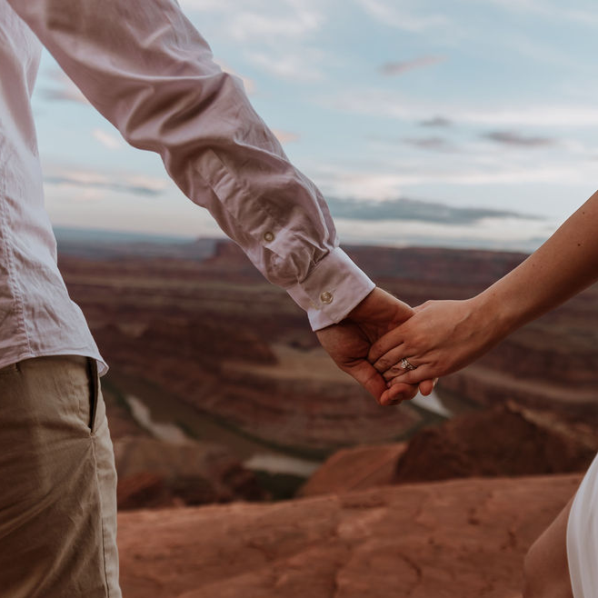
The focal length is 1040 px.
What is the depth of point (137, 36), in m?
1.134
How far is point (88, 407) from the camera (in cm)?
113.8
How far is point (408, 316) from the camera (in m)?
1.487
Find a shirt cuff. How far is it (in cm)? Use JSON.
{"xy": [331, 289], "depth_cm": 137.3}
